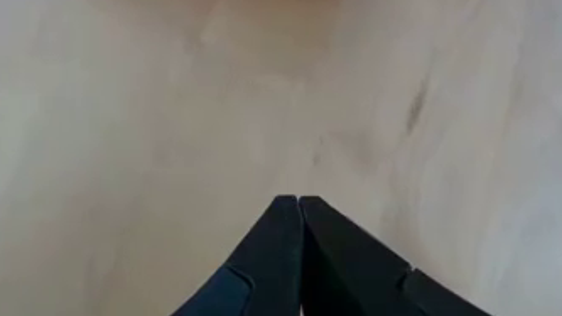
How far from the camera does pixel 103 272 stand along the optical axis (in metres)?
0.191

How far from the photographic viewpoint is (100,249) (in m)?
0.192

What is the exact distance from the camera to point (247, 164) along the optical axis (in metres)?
0.213

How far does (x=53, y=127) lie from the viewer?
0.192m

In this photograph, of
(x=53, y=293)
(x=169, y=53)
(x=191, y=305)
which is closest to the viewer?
(x=191, y=305)

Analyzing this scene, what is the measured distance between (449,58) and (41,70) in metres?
0.173

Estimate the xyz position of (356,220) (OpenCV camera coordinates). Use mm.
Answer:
(30, 25, 225)

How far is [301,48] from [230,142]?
0.167ft

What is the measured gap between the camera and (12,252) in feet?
0.599

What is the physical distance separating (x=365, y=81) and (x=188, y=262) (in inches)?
4.12

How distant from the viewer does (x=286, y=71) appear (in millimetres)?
224

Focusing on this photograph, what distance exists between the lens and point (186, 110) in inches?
8.21

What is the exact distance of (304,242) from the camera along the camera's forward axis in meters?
0.087

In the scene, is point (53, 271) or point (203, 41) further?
point (203, 41)

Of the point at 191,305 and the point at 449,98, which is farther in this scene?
the point at 449,98

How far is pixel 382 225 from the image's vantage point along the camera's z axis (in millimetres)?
228

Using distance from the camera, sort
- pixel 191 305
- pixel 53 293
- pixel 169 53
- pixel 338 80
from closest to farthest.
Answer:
pixel 191 305 < pixel 53 293 < pixel 169 53 < pixel 338 80

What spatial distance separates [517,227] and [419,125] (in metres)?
0.061

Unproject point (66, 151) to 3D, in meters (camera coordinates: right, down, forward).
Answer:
(-0.078, -0.002, 0.192)

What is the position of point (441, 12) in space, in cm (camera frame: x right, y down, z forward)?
(7.2, -6.6, 25.1)

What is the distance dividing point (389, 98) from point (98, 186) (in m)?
0.125

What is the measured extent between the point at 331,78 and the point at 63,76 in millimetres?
107

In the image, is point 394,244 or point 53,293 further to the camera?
point 394,244
